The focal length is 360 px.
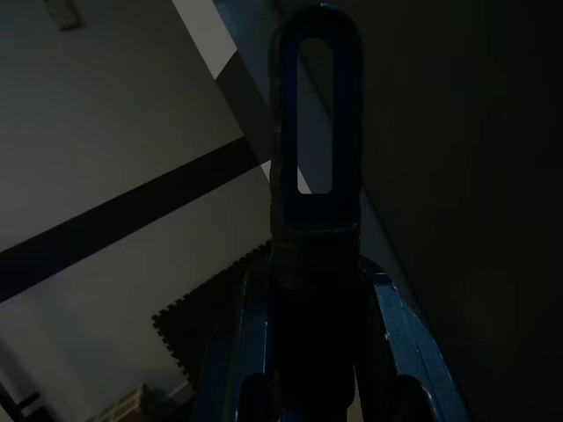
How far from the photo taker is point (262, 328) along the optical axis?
0.065 metres

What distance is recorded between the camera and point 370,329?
0.073 meters

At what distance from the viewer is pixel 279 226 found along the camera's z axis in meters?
0.074

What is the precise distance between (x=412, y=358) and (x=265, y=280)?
32mm

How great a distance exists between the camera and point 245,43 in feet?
2.157

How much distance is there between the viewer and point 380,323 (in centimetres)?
6.9

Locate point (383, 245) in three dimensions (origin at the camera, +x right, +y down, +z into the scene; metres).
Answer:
(0.212, 0.071, 0.762)

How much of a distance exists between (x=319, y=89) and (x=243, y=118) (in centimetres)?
16.5

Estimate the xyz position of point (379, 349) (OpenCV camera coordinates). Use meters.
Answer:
(0.018, 0.026, 0.068)

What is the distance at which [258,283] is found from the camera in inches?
2.89

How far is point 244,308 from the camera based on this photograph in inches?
2.70

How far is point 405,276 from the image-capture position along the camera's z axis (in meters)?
0.765

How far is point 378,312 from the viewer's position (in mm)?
71

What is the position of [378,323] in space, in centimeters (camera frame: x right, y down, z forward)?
(1.9, 2.2, 7.0)
